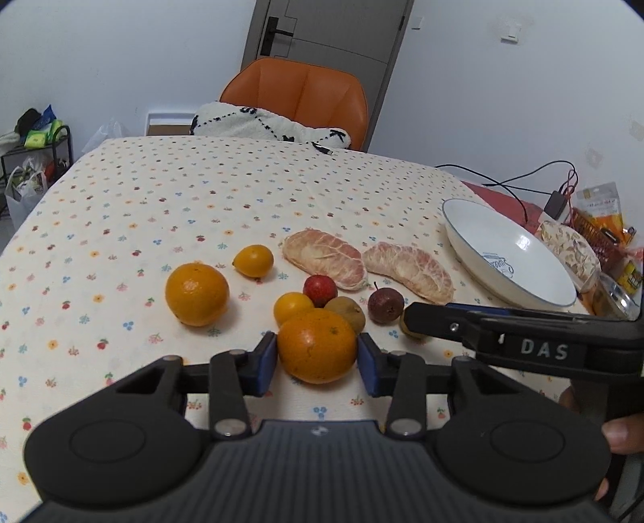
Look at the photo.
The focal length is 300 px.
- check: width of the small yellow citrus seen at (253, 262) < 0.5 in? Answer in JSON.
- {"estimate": false}
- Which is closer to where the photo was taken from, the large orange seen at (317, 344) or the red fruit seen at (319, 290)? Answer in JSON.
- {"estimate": "large orange"}
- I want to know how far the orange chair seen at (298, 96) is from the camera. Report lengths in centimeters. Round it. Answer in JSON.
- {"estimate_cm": 85}
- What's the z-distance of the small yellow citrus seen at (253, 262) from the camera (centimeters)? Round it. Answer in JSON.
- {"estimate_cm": 20}
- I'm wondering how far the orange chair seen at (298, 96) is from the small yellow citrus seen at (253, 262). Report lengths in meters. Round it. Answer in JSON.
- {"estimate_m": 0.85}
